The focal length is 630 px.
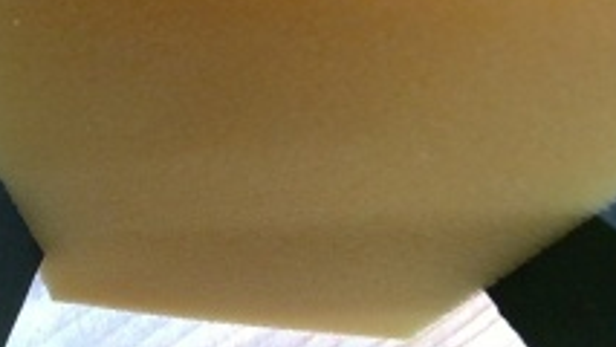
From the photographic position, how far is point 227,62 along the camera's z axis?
0.042m

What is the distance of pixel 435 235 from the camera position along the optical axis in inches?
2.58

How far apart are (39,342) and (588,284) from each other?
153 millimetres

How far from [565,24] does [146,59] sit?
2.6 cm

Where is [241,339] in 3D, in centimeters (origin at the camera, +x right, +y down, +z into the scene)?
(-2.1, 5.0, 19.5)

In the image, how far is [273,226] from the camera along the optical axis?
0.064 meters

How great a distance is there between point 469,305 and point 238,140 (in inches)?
7.30

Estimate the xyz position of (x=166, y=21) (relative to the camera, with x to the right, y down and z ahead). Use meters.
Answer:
(-0.009, -0.010, 0.038)

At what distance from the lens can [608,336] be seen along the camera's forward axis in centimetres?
7.9

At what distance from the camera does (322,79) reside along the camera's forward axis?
43 mm

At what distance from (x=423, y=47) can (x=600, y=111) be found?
14 millimetres

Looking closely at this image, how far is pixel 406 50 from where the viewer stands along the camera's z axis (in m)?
0.041

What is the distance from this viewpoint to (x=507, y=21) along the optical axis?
0.127 feet

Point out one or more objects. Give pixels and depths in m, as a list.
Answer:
- sponge (331,36): 0.039 m

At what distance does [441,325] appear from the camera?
215 mm
